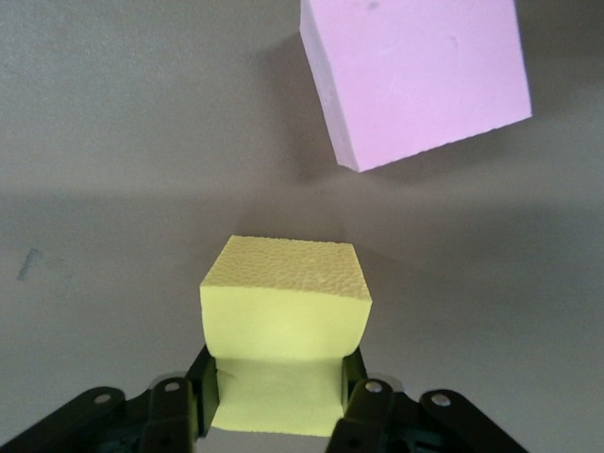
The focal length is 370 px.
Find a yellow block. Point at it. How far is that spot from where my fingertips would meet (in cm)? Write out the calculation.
Where the fingertips would meet: pixel (282, 368), depth ≈ 16.4 cm
Yellow block: pixel (286, 302), depth ≈ 12.7 cm
Forward = object depth - fingertip depth = 12.7 - 16.4 = -3.7 cm
Right of the fingertips ≈ 0.4 cm
Down from the fingertips ≈ -3.7 cm
Straight-line distance = √(forward² + right² + down²) = √((-3.7)² + 0.4² + (-3.7)²) = 5.2 cm
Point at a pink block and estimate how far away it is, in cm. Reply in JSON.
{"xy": [416, 75], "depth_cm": 11.4}
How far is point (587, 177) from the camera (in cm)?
18.1
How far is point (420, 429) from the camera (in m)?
0.104
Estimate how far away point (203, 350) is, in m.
0.143
